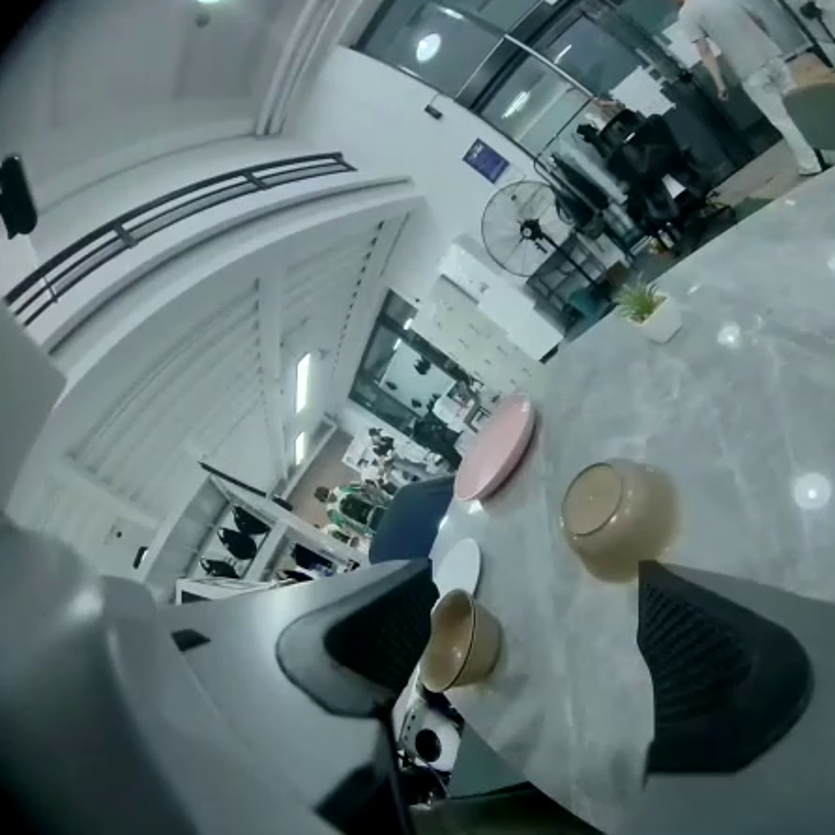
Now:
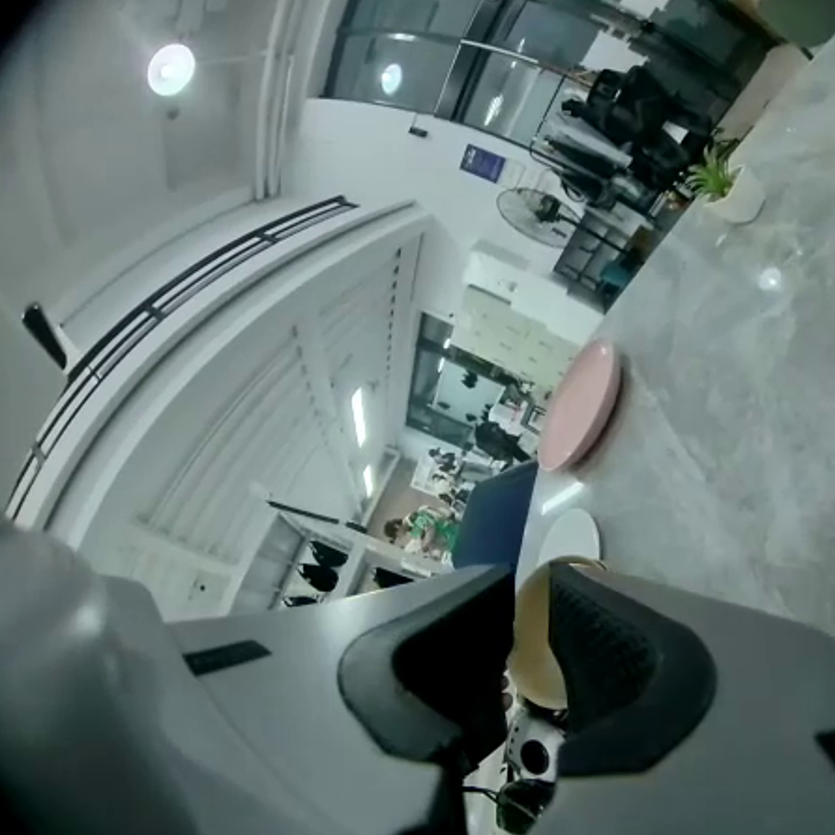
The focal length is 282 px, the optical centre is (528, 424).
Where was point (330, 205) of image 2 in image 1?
[326, 159]
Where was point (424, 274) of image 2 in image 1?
[400, 252]
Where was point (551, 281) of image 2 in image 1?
[521, 292]
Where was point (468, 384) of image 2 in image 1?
[420, 370]
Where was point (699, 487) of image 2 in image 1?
[545, 554]
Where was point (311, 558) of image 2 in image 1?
[232, 524]
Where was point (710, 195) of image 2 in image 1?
[633, 314]
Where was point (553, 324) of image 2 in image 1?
[514, 333]
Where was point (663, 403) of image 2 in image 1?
[548, 476]
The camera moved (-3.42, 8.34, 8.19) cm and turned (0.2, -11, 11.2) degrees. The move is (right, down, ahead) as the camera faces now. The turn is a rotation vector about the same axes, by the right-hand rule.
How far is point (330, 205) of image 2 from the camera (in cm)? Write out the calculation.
Same point in image 1: (326, 159)
Lens distortion: too large to triangulate
Estimated depth ≈ 250.5 cm
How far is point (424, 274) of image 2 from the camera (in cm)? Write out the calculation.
Same point in image 1: (400, 252)
Lens distortion: too large to triangulate
Estimated depth ≈ 336.1 cm
